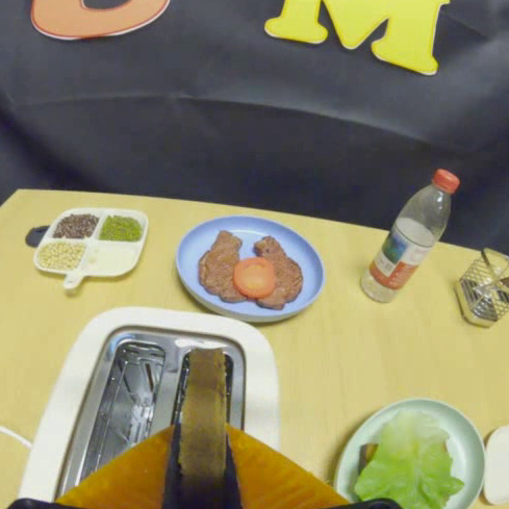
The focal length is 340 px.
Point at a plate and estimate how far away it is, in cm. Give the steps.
Location: (246, 228)
Endpoints: (177, 269), (323, 269)
Size in the image = 323 − 177 = 146 px
Physical size ≈ 20.3 cm
Distance = focal length × physical size / size in the image = 340 × 20.3 / 146 = 47.3 cm
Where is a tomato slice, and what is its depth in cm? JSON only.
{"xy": [255, 275], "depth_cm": 42.1}
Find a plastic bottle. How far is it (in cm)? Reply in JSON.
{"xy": [422, 221], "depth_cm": 33.9}
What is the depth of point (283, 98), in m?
0.52
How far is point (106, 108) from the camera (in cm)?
52.4
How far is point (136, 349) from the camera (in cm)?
18.6
